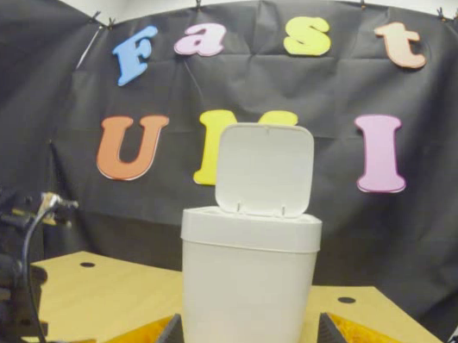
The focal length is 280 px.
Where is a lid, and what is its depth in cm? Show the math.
Location: (264, 156)
Edges: (216, 166), (312, 173)
Size in the image = √((312 − 216)² + (173 − 166)²) = 96 px
Actual size ≈ 19.2 cm
Depth = focal length × actual size / size in the image = 280 × 19.2 / 96 = 56.0 cm
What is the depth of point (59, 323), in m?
0.41
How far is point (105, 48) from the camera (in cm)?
107.0
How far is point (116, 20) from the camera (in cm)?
115.7
